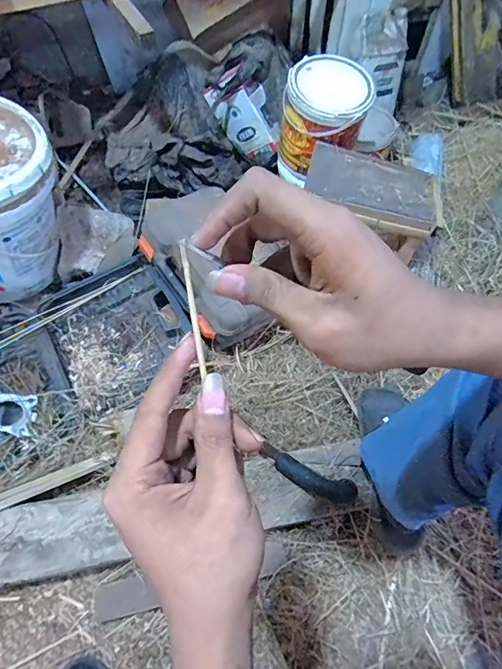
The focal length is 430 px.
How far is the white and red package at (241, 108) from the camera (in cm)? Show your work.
Endpoints: (220, 76), (270, 162)
True span ≈ 26.8 cm
Span in the image = √((270 − 220)² + (162 − 76)²) = 99 px
Distance = focal length × true span ÷ span in the image = 430 × 26.8 ÷ 99 = 116.4 cm
